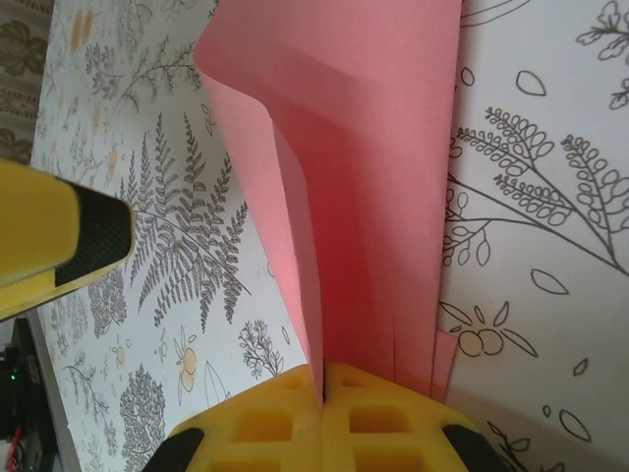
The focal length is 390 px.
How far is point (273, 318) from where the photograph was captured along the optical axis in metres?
0.120

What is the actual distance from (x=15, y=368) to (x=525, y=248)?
1.494ft

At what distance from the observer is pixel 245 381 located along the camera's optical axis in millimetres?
128

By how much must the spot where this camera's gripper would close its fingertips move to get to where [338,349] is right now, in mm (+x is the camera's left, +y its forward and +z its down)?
(-4, 4, -7)

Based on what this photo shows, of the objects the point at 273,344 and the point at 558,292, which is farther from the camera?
the point at 273,344

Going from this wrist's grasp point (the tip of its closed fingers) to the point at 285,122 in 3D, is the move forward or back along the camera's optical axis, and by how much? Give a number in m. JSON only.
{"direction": "forward", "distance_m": 0.018}

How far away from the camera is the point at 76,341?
277 mm

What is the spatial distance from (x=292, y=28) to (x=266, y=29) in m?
0.012

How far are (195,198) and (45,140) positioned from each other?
366 millimetres

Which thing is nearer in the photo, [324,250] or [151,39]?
[324,250]

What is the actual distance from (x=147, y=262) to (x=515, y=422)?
17.5cm

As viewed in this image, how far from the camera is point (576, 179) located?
0.214 ft

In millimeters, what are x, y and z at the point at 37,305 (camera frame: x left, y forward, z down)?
(89, 120, 22)

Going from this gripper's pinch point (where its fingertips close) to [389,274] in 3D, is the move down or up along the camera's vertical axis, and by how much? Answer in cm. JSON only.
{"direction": "up", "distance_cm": 2.7}

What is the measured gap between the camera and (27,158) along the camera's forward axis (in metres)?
0.555

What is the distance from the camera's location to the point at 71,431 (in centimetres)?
27.1

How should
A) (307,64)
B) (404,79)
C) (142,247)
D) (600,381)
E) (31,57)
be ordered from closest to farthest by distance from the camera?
(600,381) → (404,79) → (307,64) → (142,247) → (31,57)

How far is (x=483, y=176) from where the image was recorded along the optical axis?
7.7 cm

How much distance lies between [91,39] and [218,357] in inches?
11.86

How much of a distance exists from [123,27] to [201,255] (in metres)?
0.193

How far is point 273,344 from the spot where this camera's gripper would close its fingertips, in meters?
0.030

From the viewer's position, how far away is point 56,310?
32.8 cm

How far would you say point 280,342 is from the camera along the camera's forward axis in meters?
0.117

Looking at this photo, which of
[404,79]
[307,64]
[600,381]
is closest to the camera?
[600,381]

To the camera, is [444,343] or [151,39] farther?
[151,39]

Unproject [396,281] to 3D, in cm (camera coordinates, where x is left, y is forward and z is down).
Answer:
(-1.8, 8.7, 1.0)

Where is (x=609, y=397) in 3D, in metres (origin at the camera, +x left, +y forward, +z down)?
(-0.046, 0.060, 0.026)
